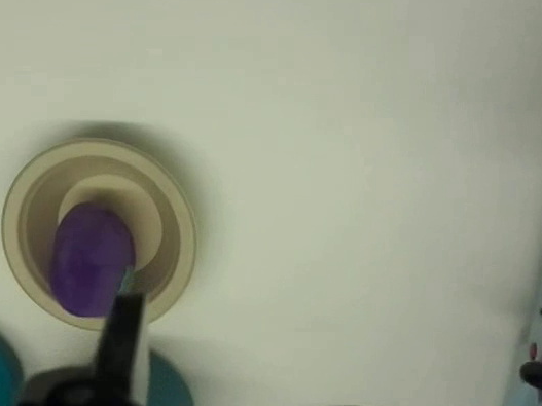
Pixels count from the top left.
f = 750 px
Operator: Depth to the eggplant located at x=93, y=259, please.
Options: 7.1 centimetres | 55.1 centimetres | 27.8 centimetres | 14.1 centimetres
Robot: 55.1 centimetres
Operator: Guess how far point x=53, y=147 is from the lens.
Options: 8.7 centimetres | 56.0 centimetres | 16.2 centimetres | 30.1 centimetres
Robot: 56.0 centimetres
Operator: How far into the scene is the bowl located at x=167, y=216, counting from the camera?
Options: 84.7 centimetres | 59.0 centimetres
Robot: 59.0 centimetres
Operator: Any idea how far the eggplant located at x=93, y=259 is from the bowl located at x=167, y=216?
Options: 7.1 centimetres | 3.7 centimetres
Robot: 7.1 centimetres
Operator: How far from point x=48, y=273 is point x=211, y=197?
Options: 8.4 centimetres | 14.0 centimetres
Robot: 14.0 centimetres
